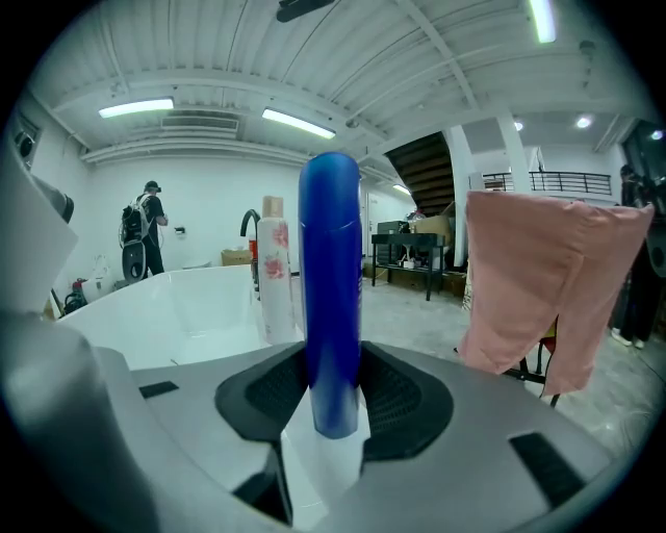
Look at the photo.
Input: Of pixel (419, 253) and pixel (408, 202), which has the smaller depth?
Output: pixel (419, 253)
Input: Distance of pixel (222, 284) from camera < 2 meters? Answer yes or no.
Output: yes
Input: distance camera pixel (194, 261)
Use m.
Output: 2.2
Input: Estimate how far from the lens pixel (457, 213) is. Use m.
Output: 2.0
Input: Straight-line distance, pixel (425, 170) to pixel (419, 253)? Use m.
Output: 2.1
Input: Estimate depth: pixel (425, 278). Use m.
Output: 2.3
Input: Length of the straight line joining pixel (408, 202) and pixel (194, 261)? Use m.
Output: 6.6
Input: Looking at this photo, what's the depth of pixel (425, 170)? Use m.
Output: 3.0
